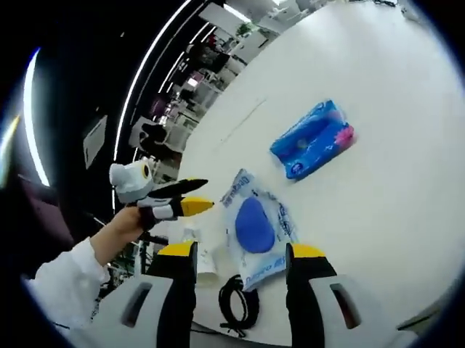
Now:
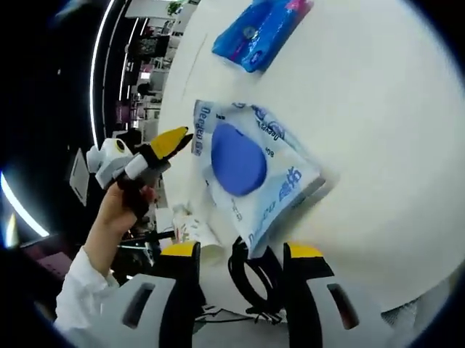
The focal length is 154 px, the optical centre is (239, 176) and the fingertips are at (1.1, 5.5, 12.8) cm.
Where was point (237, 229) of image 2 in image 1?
[239, 270]
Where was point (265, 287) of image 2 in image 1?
[243, 312]
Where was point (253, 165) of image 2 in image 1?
[264, 238]
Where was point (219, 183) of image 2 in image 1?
[236, 236]
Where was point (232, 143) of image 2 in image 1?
[256, 215]
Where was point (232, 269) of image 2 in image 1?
[221, 295]
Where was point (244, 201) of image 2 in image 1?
[251, 256]
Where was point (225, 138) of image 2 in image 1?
[252, 209]
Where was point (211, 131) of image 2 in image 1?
[244, 197]
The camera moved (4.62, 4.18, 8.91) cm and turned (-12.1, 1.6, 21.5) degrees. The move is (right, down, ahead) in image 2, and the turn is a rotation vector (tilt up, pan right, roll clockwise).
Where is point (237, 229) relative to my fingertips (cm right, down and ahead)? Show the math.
Match in image 1: (239, 270)
Lens distortion: too large to triangulate
Depth ≈ 16.8 cm
Right of the camera ≈ -0.2 cm
Down from the camera ≈ 6.0 cm
Offset = (right, down, depth) − fingertips = (-0.2, 6.0, 16.8) − (1.1, 5.5, 12.8) = (-1.3, 0.5, 4.0) cm
Is that point where the fingertips would close? no
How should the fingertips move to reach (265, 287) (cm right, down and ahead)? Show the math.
Match in image 1: (243, 312)
Lens distortion: too large to triangulate
Depth ≈ 14.6 cm
Right of the camera ≈ 3.1 cm
Down from the camera ≈ 13.2 cm
Offset = (right, down, depth) − fingertips = (3.1, 13.2, 14.6) − (1.1, 5.5, 12.8) = (2.0, 7.7, 1.8) cm
Is that point where the fingertips would close? no
